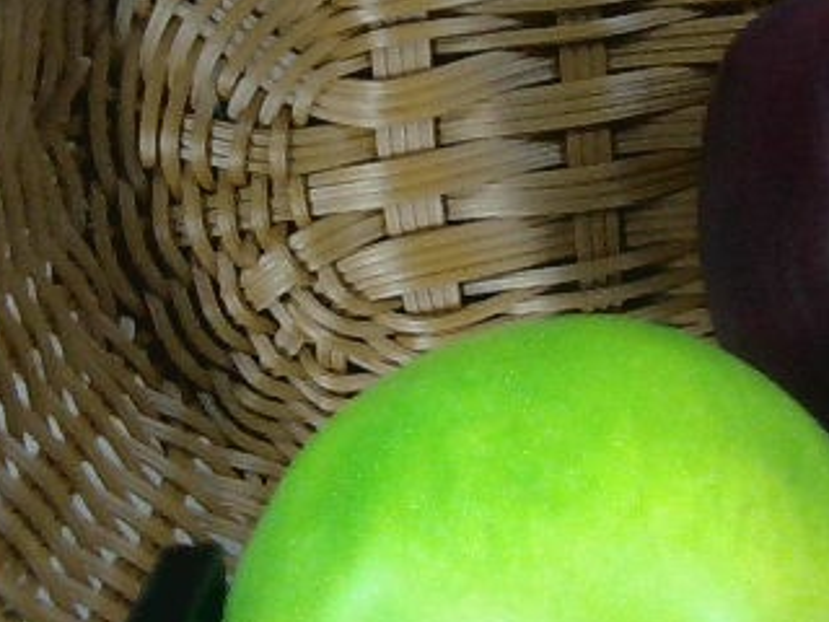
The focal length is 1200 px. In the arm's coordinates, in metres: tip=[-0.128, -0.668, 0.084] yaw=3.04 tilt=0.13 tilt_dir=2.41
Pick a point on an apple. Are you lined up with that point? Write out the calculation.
Apple: pixel (573, 542)
Spot straight below the gripper: (555, 576)
Gap right in the picture ≈ -0.003 m
Gap up in the picture ≈ 0.024 m
Picture right, in the arm's axes = (cos(yaw), sin(yaw)) = (cos(3.04), sin(3.04)) = (-0.995, 0.101)
Picture up, in the arm's axes = (-sin(yaw), cos(yaw)) = (-0.101, -0.995)
Move = gap right · picture right + gap up · picture up = -0.003 · (-0.995, 0.101) + 0.024 · (-0.101, -0.995) = (0.001, -0.024) m
Goal = tip + move = (-0.128, -0.668) + (0.001, -0.024) = (-0.127, -0.692) m
Length of the move = √(0.001² + (-0.024)²) = 0.024 m
Lined up (within 0.02 m)? 0.024 ≥ 0.02, so no
